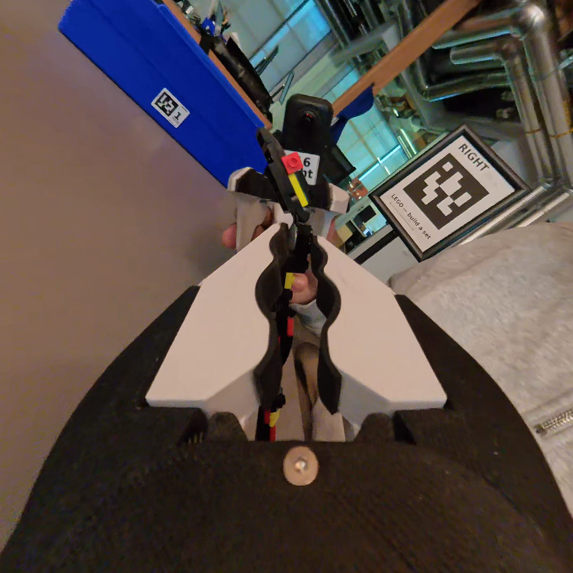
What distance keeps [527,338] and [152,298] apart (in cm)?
29.6

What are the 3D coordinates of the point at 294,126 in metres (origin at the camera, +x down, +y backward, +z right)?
(-0.151, -0.269, 0.008)

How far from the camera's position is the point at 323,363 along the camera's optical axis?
7.6 cm

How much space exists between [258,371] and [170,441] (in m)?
0.021

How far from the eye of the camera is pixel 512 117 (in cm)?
269.4

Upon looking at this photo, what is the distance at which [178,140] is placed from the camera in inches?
16.72

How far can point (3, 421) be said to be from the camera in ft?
0.368

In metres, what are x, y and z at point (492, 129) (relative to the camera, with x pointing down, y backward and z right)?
(-1.652, -2.863, 2.159)

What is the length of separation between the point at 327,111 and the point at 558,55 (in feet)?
9.257

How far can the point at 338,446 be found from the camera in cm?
5.5

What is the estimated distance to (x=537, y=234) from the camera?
30.8 cm

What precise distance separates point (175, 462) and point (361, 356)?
0.044 m

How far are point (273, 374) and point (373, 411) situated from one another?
0.025m

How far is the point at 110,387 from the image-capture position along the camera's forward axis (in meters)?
0.071

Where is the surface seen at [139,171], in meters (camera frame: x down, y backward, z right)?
(-0.112, -0.290, -0.140)

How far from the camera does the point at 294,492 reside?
5.0 centimetres

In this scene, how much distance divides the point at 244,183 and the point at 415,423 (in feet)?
0.462

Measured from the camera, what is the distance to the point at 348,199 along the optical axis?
7.39 inches
